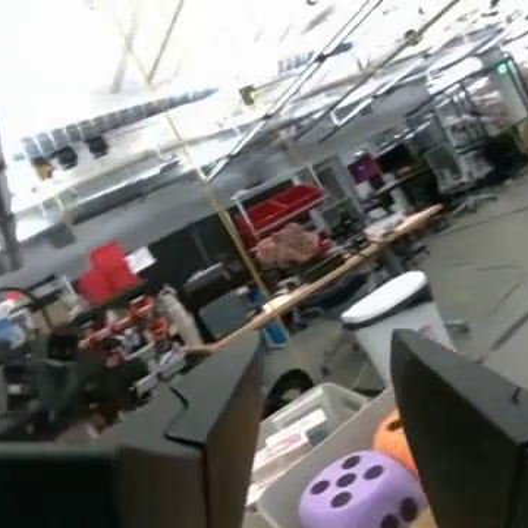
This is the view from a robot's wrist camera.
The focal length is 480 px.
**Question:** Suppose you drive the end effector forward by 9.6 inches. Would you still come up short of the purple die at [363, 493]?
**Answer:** no

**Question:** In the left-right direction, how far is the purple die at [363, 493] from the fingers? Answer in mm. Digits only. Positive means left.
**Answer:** -47

